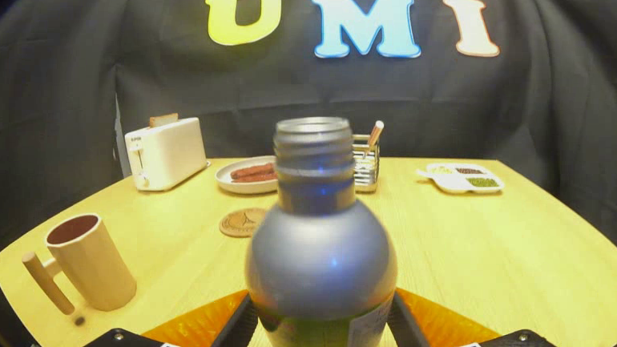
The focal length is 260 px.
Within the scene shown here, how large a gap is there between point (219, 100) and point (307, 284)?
940 millimetres

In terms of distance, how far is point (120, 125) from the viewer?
3.506 feet

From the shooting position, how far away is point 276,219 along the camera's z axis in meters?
0.094

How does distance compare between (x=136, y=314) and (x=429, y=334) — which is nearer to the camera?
(x=429, y=334)

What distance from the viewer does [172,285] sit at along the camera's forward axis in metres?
0.259

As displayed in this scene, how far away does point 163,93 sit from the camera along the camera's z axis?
944 mm

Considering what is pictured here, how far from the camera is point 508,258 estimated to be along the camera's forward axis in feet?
0.770

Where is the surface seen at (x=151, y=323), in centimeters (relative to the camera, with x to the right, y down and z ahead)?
(-17.1, 17.6, 19.6)

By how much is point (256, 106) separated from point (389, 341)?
2.775ft

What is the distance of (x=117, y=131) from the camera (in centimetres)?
104.4

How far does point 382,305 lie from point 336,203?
53 millimetres

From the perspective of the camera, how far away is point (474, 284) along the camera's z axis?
8.45 inches

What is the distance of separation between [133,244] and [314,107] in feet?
2.158

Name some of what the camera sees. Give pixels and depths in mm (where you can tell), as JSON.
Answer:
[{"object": "round brown coaster", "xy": [242, 220], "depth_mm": 409}, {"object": "green label", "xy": [320, 345], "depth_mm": 88}, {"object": "white toaster", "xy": [166, 152], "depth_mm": 576}, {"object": "pale wooden table", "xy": [509, 252], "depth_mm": 244}, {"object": "side handle", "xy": [50, 284]}]

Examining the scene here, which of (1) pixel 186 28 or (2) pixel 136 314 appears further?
(1) pixel 186 28

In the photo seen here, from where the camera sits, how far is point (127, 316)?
0.653 ft

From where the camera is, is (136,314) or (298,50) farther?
(298,50)

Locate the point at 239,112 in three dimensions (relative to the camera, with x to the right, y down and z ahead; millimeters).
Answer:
(-245, -248, 883)
